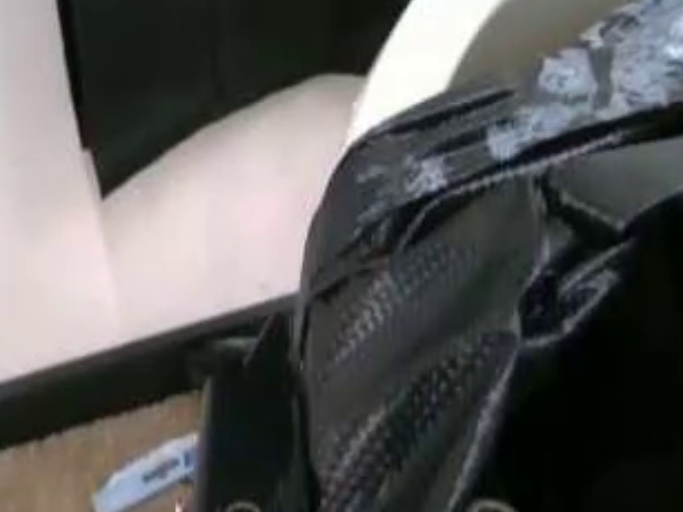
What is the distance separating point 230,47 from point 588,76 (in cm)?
31.1

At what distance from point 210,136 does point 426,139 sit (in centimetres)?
36.8

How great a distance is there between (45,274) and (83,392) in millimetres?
95

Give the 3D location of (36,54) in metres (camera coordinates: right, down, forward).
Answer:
(-0.169, -0.084, 0.393)

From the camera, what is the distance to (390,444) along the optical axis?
99mm

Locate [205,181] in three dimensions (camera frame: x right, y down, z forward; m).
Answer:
(-0.093, -0.038, 0.494)

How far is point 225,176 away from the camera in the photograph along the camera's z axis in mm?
501

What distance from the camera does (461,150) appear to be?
12.1 cm

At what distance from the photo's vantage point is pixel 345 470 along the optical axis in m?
0.100

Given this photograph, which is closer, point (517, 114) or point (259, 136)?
point (517, 114)

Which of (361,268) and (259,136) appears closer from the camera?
(361,268)

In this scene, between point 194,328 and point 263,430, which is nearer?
point 263,430

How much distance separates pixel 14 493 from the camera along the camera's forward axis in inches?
19.90

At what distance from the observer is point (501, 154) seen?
0.389 ft

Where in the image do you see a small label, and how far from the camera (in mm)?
(145,477), 533 mm

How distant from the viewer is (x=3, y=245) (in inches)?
17.43

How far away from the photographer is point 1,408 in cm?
50.3

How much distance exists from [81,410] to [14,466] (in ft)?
0.194
